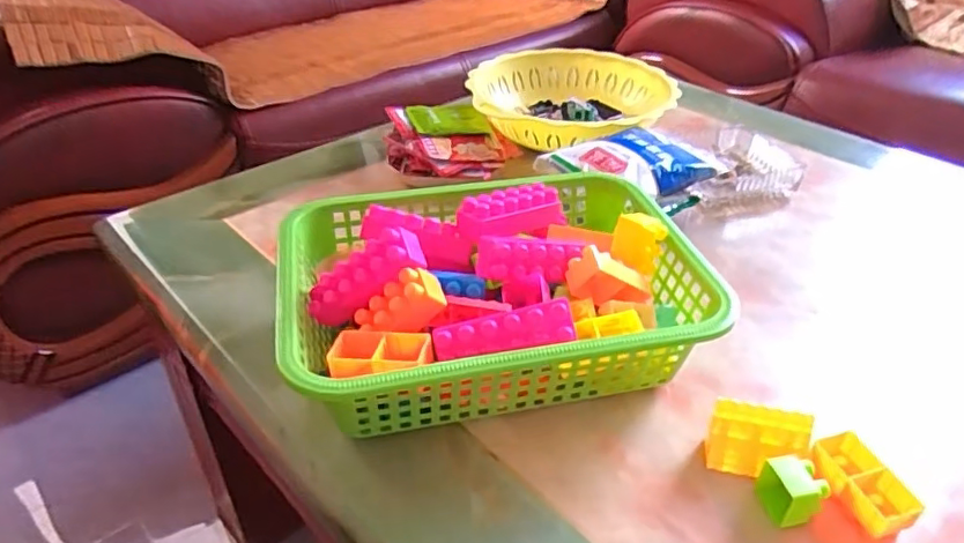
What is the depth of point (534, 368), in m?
0.446
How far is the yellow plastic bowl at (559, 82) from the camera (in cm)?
81.4
